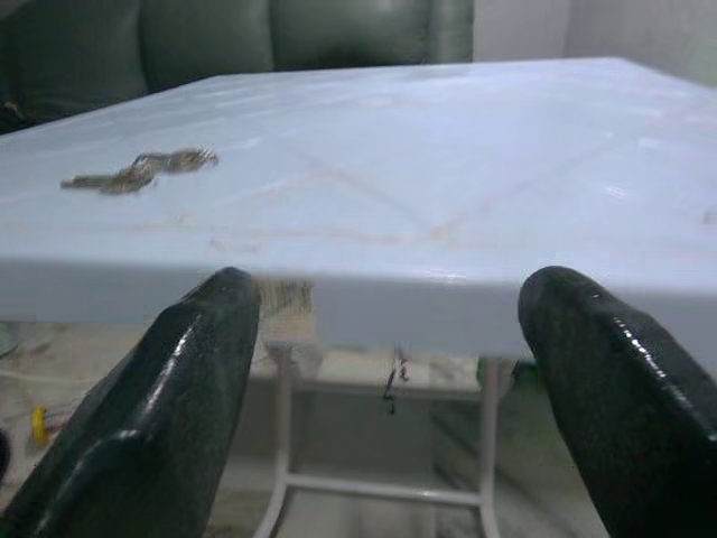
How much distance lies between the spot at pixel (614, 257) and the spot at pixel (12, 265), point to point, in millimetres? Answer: 270 millimetres
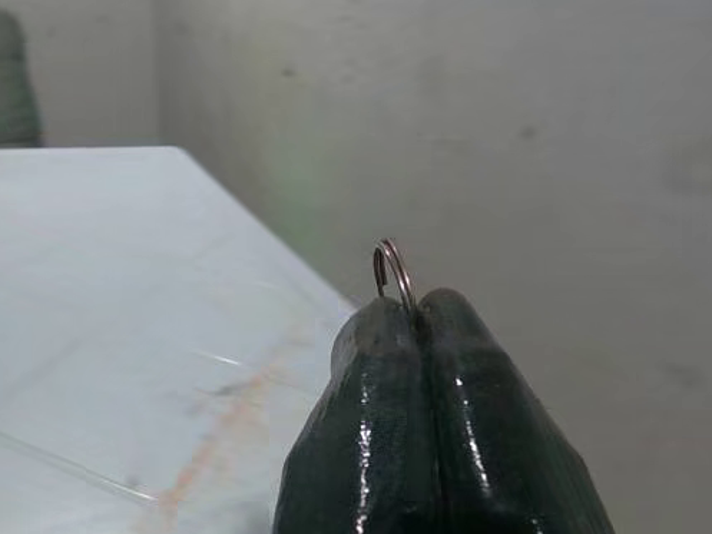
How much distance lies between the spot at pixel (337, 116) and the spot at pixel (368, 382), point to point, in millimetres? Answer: 854 millimetres
